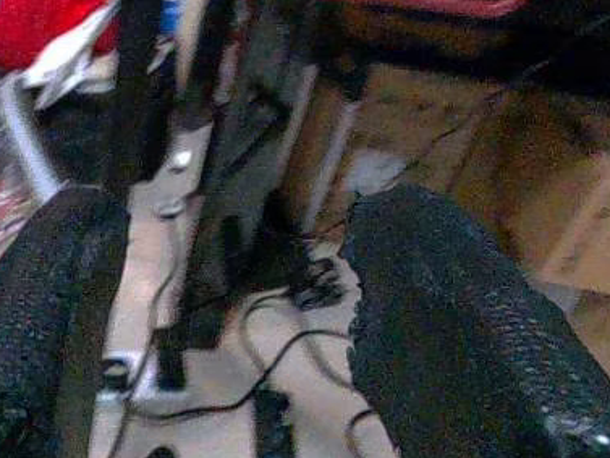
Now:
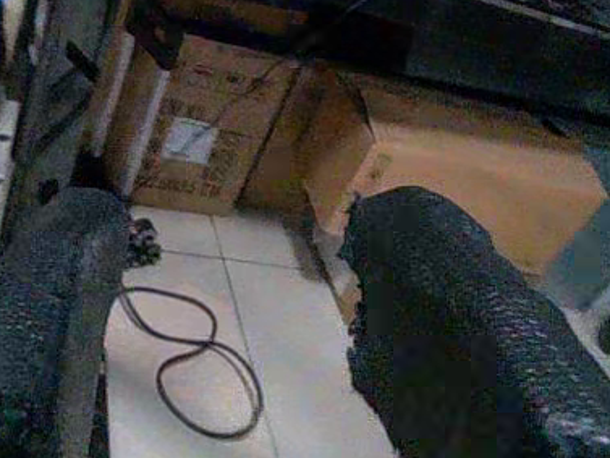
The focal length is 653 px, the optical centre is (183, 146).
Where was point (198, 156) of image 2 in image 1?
[383, 189]
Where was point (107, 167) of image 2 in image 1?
[286, 201]
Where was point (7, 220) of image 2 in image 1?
[193, 257]
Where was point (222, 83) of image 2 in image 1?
[412, 111]
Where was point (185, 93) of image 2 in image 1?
[370, 123]
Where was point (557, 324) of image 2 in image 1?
on the gripper
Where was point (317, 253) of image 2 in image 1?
hidden
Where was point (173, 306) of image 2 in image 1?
hidden
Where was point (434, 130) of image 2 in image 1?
out of view
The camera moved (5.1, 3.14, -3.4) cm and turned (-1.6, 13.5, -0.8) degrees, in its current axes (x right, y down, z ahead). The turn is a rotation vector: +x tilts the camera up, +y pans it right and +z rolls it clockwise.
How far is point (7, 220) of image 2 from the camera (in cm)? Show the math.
Match in image 1: (193, 257)
Lens distortion: small
With the camera's turn undone = (193, 257) rotated by (1.6, -13.5, 0.8) degrees = (36, 240)
Disparity in x = 36 − 7 = 29 px
Pixels from centre = 36 − 183 = -147 px
Depth = (focal length × move right − pixels from centre × move ahead) ÷ disparity = (653 × 5.1 − (-147) × (-3.4)) ÷ 29 = (3330.3 − 499.8) ÷ 29 = 2830.5 ÷ 29 = 97.6 cm
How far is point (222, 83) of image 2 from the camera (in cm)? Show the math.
Match in image 1: (412, 111)
Lens distortion: small
With the camera's turn undone = (412, 111) rotated by (1.6, -13.5, 0.8) degrees = (250, 97)
Disparity in x = 250 − 222 = 28 px
Pixels from centre = 250 − 183 = 67 px
Depth = (focal length × move right − pixels from centre × move ahead) ÷ disparity = (653 × 5.1 − 67 × (-3.4)) ÷ 28 = (3330.3 − (-227.8)) ÷ 28 = 3558.1 ÷ 28 = 127.1 cm
